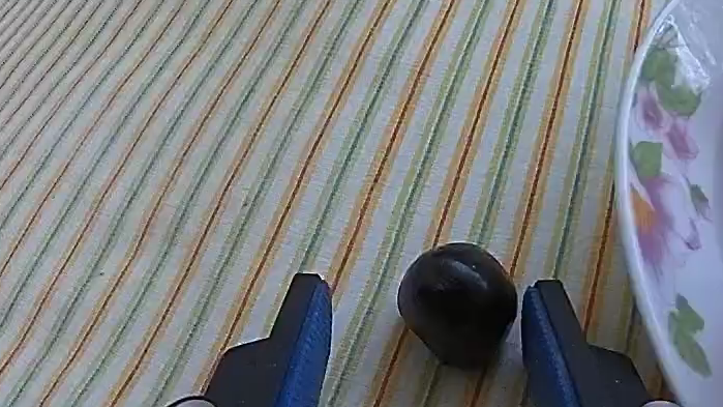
Is the flowered plate located at (704, 127) to the right of the dark round fruit located at (457, 300) or to the left of it, in the image?
right
Should the dark round fruit located at (457, 300) go down or up in the frame in order to reach the flowered plate located at (704, 127)?
up
Is a gripper opening of 1.1 cm too small to fit around the dark round fruit located at (457, 300)?
yep
